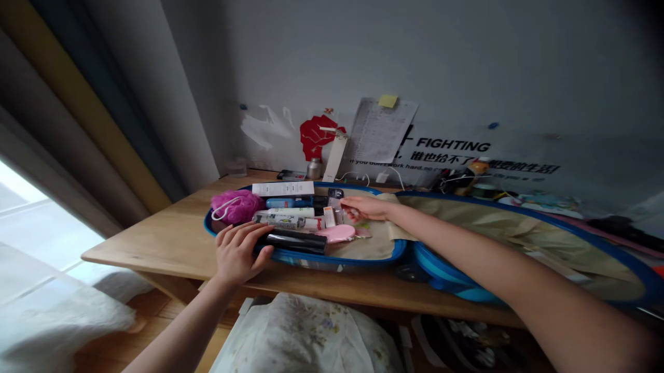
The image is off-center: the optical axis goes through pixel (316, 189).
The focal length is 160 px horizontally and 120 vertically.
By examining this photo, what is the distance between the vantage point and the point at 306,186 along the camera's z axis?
452 millimetres

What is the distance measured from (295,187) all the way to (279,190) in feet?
0.142

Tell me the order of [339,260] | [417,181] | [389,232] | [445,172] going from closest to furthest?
1. [339,260]
2. [389,232]
3. [445,172]
4. [417,181]

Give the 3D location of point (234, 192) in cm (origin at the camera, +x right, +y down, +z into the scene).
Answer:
(-20.1, 1.0, 40.0)

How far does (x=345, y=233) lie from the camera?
0.344m

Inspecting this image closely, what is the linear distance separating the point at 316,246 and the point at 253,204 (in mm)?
203

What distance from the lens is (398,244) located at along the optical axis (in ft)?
0.967

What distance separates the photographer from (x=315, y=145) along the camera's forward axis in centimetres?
72.4

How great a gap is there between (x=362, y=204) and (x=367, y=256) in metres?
0.132

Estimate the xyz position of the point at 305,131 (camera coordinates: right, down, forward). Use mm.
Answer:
(-48, -322, 679)

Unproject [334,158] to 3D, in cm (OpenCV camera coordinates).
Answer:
(7.4, -17.8, 71.2)

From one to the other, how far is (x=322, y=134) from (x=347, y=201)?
18.36 inches

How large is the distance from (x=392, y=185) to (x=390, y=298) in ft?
2.239

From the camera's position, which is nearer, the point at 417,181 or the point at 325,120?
the point at 325,120

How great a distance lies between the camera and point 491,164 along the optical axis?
0.705 meters

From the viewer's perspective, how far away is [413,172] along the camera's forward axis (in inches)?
30.35

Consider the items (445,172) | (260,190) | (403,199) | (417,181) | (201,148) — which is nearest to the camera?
(260,190)

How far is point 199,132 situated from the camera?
1.861 feet

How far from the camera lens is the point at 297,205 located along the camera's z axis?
42.8 cm

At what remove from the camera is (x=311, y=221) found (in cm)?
36.9

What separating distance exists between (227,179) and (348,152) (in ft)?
1.850

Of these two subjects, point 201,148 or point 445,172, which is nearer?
point 201,148
